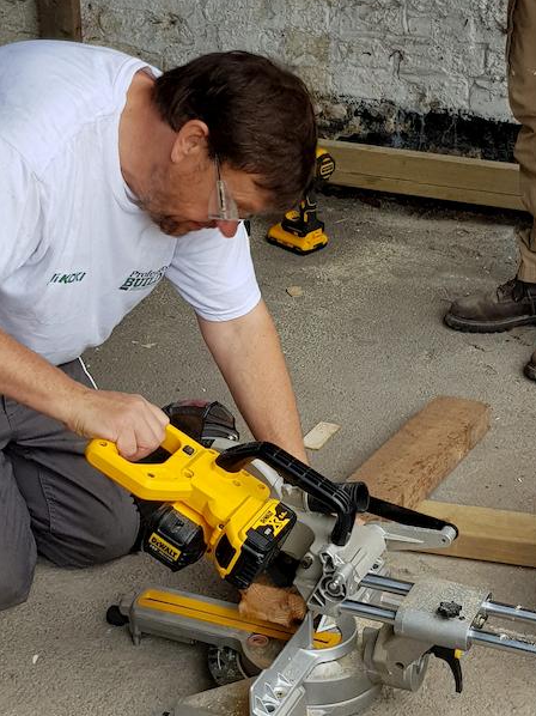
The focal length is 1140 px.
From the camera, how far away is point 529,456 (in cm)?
326

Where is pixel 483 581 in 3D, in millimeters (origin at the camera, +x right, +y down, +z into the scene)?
(518, 536, 2744)

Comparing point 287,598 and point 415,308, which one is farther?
point 415,308

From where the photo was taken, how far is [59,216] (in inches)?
87.6

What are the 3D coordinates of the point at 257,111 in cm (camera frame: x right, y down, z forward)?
(-2, -45, 208)

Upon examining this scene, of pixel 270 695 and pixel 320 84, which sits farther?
pixel 320 84

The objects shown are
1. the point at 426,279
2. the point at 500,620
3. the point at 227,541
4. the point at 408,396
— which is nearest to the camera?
the point at 227,541

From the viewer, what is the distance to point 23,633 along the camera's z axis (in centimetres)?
256

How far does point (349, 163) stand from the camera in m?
5.01

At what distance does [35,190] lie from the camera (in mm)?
2135

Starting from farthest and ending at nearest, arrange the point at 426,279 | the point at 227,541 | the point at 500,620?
1. the point at 426,279
2. the point at 500,620
3. the point at 227,541

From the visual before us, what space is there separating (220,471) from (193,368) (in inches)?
66.5

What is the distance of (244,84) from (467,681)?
1310 millimetres

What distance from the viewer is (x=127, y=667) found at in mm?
2456

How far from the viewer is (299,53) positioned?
502 centimetres

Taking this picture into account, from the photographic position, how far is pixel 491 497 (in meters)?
3.07

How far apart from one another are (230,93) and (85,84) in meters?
0.34

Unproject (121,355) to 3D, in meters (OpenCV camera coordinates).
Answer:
(-0.50, -0.01, 3.86)

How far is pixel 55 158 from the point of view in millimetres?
2156

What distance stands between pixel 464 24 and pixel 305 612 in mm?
3152

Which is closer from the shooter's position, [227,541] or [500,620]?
[227,541]

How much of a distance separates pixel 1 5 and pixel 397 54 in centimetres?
197

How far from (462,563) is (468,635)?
0.82 metres
